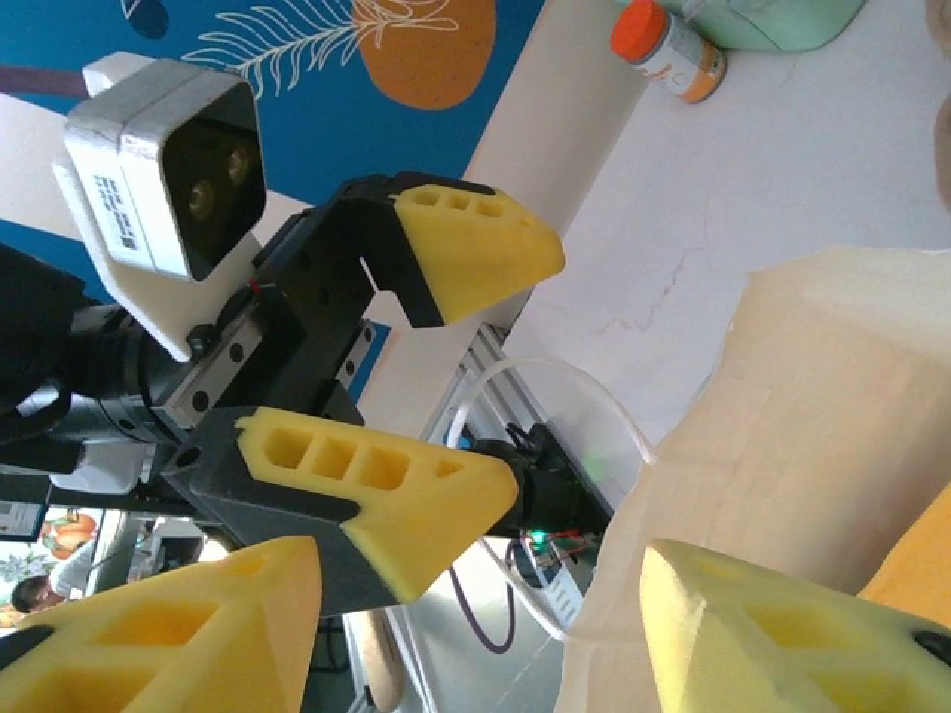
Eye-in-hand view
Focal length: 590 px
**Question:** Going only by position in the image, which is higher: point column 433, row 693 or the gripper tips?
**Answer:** the gripper tips

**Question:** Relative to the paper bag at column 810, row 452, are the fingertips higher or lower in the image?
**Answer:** lower

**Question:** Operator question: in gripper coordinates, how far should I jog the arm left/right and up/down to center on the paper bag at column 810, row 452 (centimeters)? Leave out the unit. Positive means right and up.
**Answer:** (14.0, -7.4)

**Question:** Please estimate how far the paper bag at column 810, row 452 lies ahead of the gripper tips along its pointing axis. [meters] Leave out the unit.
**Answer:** 0.133

